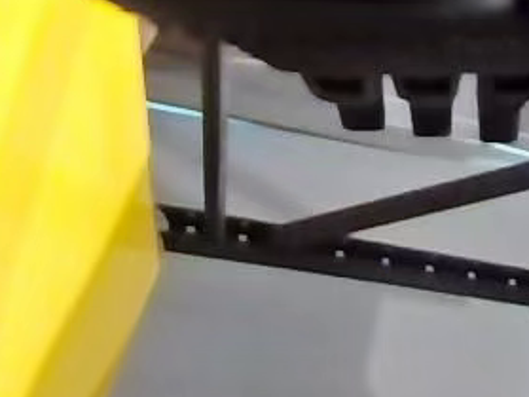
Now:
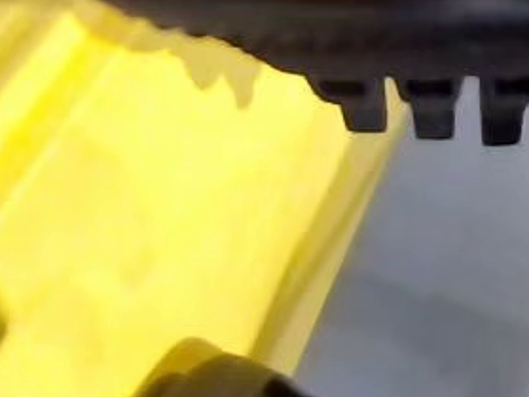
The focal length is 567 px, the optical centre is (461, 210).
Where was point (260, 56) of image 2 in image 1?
on the gripper
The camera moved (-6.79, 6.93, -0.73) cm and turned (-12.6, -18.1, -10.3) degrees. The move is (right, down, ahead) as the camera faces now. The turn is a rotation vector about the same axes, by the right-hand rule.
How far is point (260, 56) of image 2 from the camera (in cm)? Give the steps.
Match in image 1: it moves with the camera, so can't triangulate
Estimated depth ~ 7.0 cm
